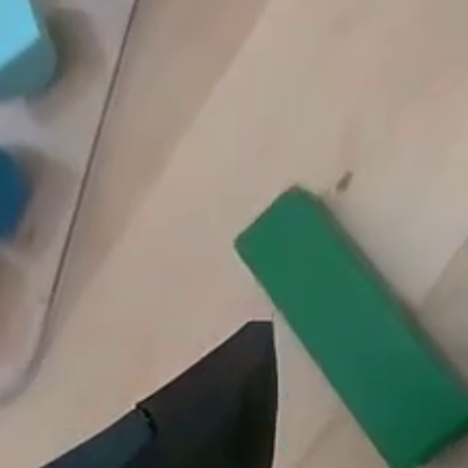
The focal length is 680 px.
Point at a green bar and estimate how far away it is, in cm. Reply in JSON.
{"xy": [354, 329], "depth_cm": 17.0}
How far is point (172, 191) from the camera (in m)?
0.216
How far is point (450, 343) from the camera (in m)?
0.175
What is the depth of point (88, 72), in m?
0.236
